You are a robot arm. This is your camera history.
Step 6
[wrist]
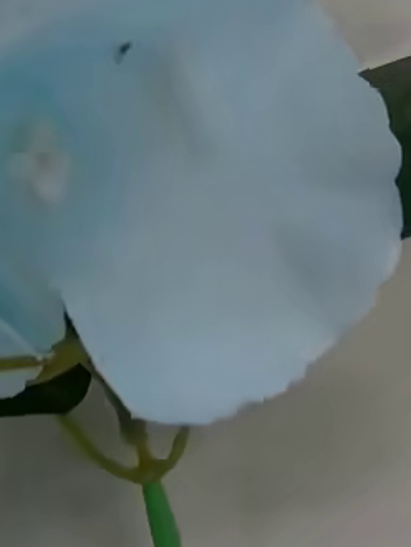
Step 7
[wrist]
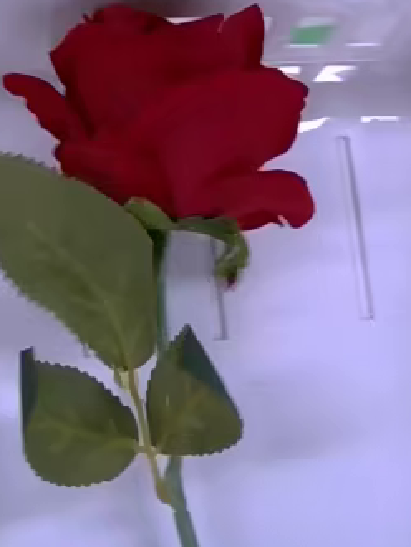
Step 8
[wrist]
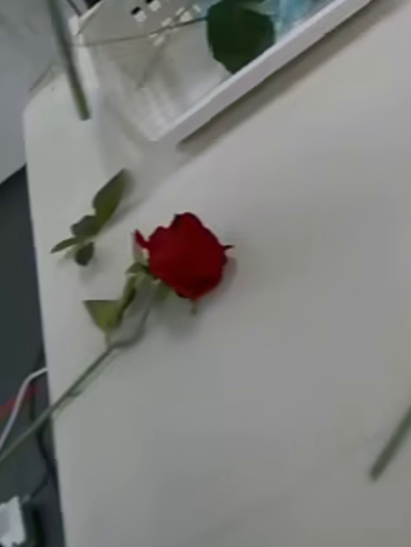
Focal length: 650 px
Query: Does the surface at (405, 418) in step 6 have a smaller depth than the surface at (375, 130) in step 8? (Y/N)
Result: Y.
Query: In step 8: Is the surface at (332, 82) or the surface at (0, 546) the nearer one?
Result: The surface at (332, 82).
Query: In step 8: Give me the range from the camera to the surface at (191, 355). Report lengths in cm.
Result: 57 cm.
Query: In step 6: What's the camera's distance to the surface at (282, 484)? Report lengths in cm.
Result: 13 cm.
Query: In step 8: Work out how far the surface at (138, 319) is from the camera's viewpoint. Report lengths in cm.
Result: 63 cm.
